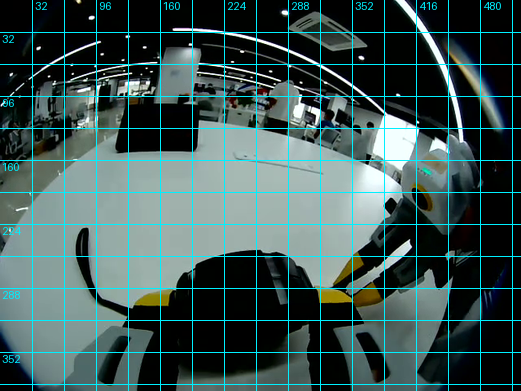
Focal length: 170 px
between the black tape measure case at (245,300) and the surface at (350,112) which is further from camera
The surface at (350,112), by depth.

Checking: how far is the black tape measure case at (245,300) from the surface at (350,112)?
Somewhere around 828 centimetres.

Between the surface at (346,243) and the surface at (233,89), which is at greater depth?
The surface at (233,89) is deeper.

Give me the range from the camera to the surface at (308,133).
The camera is 315 centimetres from the surface at (308,133).

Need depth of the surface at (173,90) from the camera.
Close to 407 centimetres.

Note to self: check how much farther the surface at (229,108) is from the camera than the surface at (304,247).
The surface at (229,108) is 252 centimetres farther back.

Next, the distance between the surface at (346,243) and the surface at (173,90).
Just about 583 centimetres.

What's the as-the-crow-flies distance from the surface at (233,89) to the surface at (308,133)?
My estimate is 410 centimetres.

